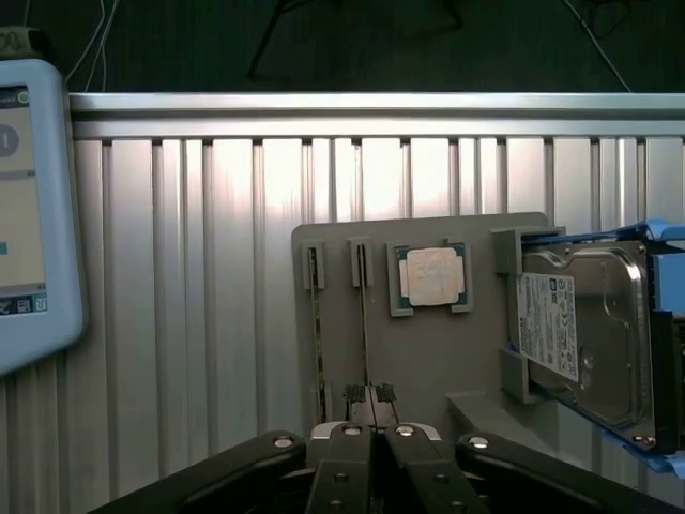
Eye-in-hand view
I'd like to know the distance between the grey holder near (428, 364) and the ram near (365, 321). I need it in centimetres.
6.4 centimeters.

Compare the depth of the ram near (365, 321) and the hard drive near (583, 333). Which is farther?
The ram.

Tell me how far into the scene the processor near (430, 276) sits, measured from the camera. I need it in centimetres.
32.1 centimeters.

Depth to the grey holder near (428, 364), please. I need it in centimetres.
33.4 centimeters.

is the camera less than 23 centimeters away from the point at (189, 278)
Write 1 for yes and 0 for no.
0

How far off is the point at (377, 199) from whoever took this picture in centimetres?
34.1 centimeters.

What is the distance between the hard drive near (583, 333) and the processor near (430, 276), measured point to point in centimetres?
11.4 centimeters.

